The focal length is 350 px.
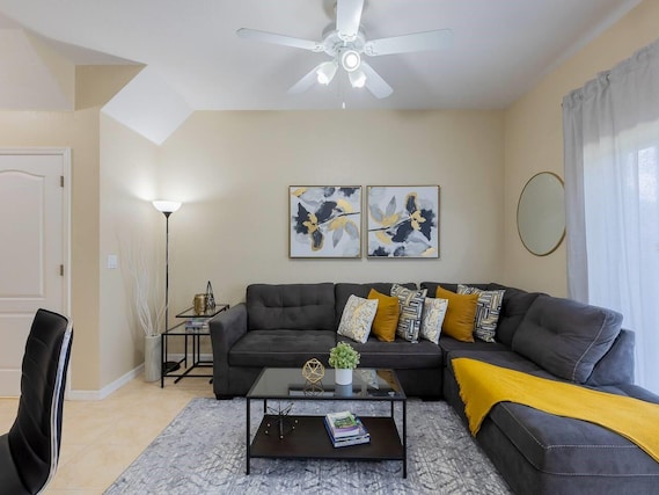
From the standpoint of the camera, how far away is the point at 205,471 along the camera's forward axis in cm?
196

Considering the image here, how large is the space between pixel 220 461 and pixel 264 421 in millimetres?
319

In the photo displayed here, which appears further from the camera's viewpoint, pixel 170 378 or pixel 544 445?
pixel 170 378

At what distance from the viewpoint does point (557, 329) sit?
2.30 metres

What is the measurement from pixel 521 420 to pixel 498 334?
4.80 ft

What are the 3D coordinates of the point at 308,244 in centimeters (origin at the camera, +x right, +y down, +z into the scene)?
(-22, -4, 377)

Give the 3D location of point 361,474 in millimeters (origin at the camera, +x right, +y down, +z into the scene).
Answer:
(182, 1262, 1921)

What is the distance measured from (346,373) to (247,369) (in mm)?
1110

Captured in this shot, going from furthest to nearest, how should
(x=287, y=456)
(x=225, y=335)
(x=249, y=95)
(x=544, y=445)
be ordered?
1. (x=249, y=95)
2. (x=225, y=335)
3. (x=287, y=456)
4. (x=544, y=445)

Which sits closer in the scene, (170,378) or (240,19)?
(240,19)

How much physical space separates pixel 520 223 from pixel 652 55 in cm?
171

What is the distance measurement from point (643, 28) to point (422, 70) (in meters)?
1.41

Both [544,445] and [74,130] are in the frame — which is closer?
[544,445]

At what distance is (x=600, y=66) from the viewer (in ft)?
7.90

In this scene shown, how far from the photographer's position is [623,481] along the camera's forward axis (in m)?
1.41

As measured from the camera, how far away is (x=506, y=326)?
2.92 metres

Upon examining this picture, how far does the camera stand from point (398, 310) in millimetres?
3117

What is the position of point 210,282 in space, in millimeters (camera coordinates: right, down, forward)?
(-1296, 378, 3782)

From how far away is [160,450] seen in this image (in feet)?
7.13

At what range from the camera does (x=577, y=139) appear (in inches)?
98.6

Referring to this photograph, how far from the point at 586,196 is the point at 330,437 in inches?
93.4

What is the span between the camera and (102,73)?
2934 mm

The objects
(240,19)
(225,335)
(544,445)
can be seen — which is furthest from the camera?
(225,335)
